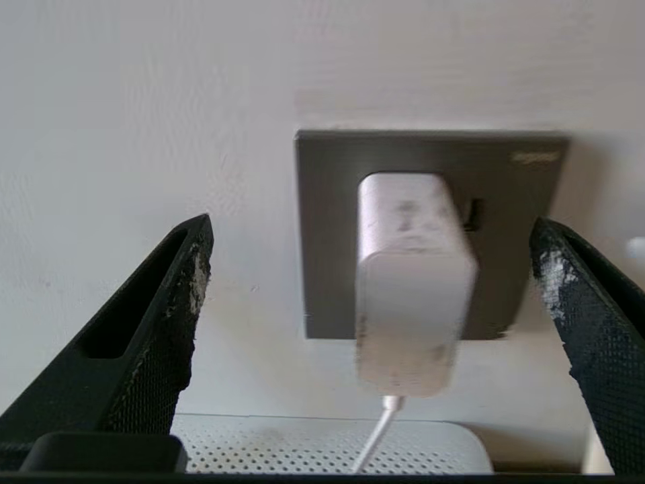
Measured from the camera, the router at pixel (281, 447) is 0.221m away.
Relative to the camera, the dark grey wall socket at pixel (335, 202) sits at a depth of 0.161m.
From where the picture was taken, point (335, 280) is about 0.179m away.
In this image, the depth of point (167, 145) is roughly 0.163m.
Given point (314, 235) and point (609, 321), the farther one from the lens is point (314, 235).
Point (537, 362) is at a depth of 0.221m.
